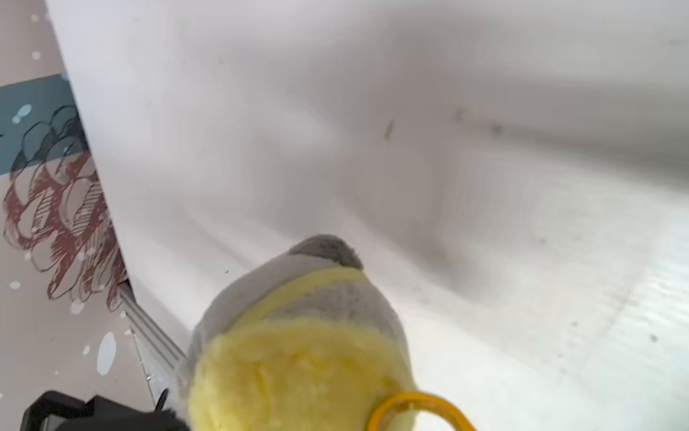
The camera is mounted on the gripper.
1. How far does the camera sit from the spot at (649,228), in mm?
About 130 mm from the camera.
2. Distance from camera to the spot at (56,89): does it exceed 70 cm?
No.
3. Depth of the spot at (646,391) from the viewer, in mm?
It's roughly 144 mm from the lens.
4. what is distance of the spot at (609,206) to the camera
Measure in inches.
Looks like 5.3 in.
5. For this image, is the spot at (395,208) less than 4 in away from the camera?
No.
